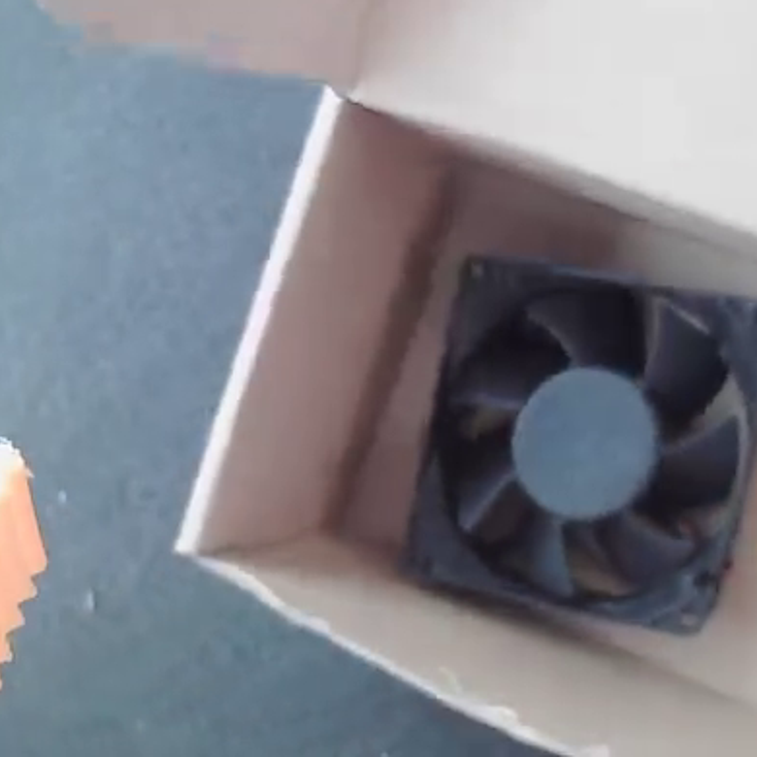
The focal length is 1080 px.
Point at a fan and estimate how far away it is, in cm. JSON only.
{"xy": [587, 449], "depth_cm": 26.6}
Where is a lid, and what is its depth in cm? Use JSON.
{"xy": [707, 37], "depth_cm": 22.0}
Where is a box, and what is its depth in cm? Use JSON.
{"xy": [288, 389], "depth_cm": 29.4}
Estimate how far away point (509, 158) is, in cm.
28.3
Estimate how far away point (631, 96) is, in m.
0.231
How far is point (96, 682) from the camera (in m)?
0.390
